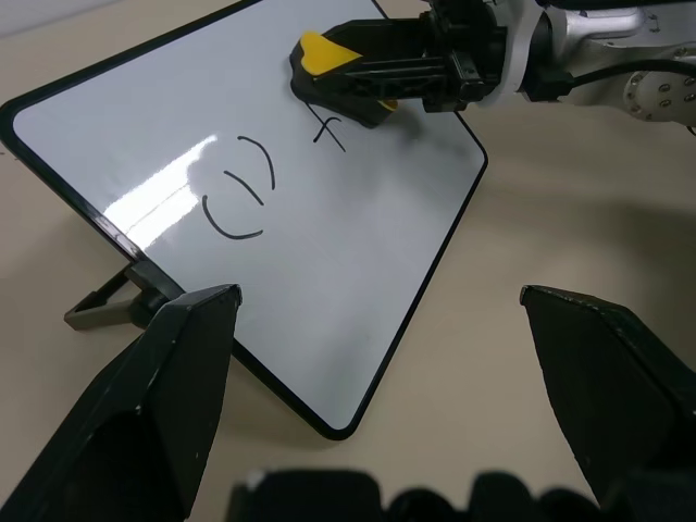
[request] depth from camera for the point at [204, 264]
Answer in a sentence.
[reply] Looking through the camera, the point at [204, 264] is about 19 centimeters away.
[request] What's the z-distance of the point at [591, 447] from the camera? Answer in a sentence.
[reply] The z-distance from the camera to the point at [591, 447] is 8 centimeters.
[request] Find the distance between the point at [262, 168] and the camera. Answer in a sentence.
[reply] From the viewpoint of this photo, the point at [262, 168] is 22 centimeters away.
